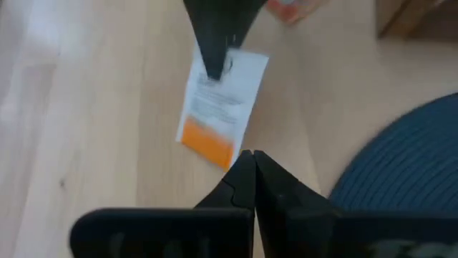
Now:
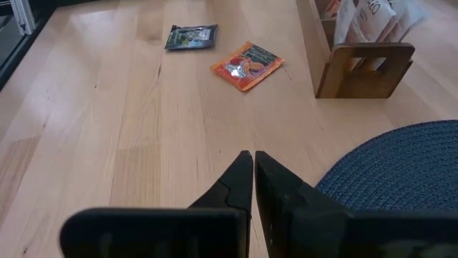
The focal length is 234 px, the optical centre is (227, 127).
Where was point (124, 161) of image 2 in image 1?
[146, 96]
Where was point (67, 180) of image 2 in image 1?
[85, 114]
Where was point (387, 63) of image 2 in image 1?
out of view
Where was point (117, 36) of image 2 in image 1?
out of view
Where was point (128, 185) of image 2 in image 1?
[152, 124]
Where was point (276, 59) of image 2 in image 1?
out of view
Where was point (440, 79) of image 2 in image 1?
out of view
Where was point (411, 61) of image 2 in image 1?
out of view
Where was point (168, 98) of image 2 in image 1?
hidden
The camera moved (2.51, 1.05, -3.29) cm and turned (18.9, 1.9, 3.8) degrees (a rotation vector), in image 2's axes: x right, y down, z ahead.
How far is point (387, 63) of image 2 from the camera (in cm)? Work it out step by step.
Same point in image 1: out of view, so can't triangulate
Estimated depth ≈ 21.9 cm
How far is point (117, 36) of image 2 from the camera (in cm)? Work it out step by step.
Same point in image 1: out of view, so can't triangulate
Estimated depth ≈ 38.7 cm
